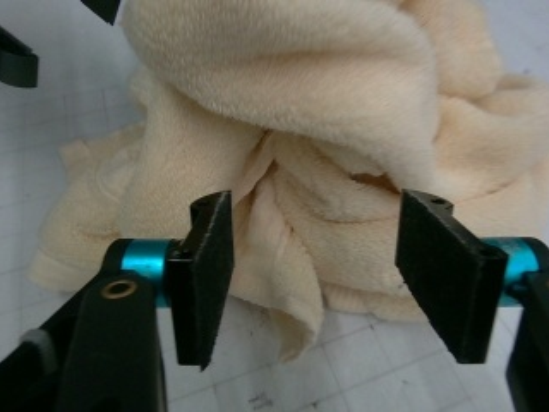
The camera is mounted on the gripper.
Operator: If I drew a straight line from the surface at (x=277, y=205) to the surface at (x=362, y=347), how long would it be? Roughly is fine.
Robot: 7 cm
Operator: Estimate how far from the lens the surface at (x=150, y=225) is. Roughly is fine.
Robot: 13 cm
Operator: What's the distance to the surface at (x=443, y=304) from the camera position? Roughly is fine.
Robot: 8 cm
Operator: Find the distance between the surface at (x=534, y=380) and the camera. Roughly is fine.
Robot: 6 cm
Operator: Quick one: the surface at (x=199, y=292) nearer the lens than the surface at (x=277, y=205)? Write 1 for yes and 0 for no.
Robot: 1
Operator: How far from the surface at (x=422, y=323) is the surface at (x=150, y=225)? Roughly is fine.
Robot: 12 cm
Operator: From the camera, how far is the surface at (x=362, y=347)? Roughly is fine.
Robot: 16 cm
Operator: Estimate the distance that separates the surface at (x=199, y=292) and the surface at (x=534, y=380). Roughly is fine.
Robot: 6 cm
